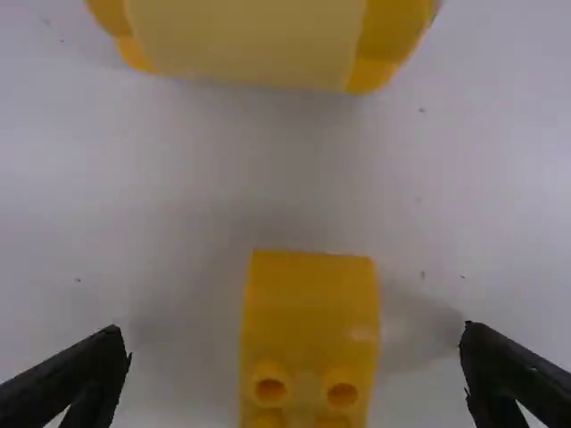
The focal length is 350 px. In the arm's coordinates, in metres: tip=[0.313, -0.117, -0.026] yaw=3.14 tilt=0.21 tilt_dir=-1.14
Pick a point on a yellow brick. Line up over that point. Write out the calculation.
Yellow brick: pixel (311, 312)
Where the gripper would land: (294, 343)
Offset right in the picture ≈ 0.005 m
Offset up in the picture ≈ 0.019 m
Picture right, in the arm's axes = (cos(yaw), sin(yaw)) = (cos(3.14), sin(3.14)) = (-1.000, 0.002)
Picture up, in the arm's axes = (-sin(yaw), cos(yaw)) = (-0.002, -1.000)
Move = offset right × picture right + offset up × picture up = 0.005 × (-1.000, 0.002) + 0.019 × (-0.002, -1.000) = (-0.005, -0.019) m
Goal = tip + move = (0.313, -0.117) + (-0.005, -0.019) = (0.308, -0.136) m
Length of the move = √((-0.005)² + (-0.019)²) = 0.01965 m
Lined up before moving (within 0.02 m)? 0.01965 < 0.02, so yes
